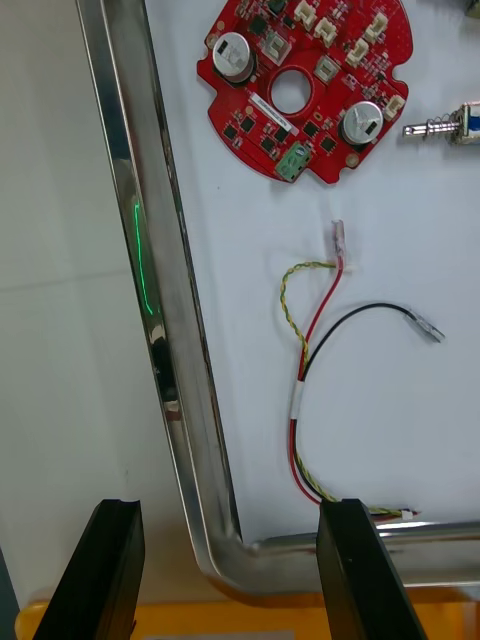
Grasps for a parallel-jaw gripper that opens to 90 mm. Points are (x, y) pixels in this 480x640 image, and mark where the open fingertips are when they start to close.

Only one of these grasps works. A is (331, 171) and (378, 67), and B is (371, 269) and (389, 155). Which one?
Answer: A

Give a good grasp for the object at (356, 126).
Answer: [[335, 88], [386, 160]]

